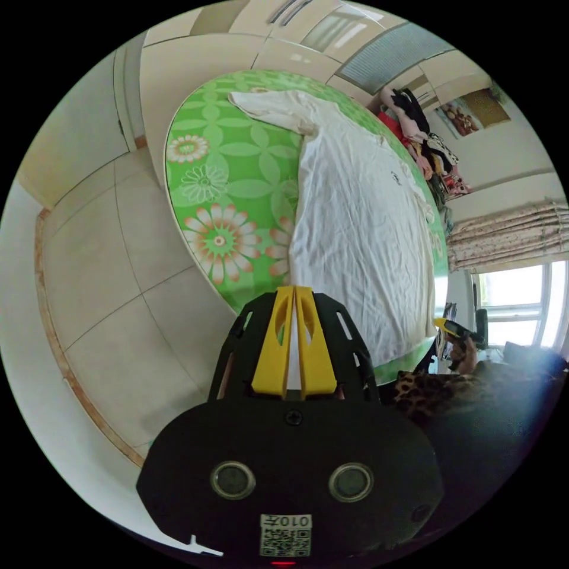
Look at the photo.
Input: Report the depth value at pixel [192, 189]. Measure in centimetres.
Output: 17.8 cm
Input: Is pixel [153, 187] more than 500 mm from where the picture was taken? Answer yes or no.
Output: Yes
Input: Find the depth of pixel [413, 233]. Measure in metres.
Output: 0.421 m
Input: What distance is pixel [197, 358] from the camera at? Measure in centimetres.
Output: 95.9 cm
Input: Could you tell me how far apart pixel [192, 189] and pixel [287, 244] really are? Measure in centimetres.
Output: 15.4 cm
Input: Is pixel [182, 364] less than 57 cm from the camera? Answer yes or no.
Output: No
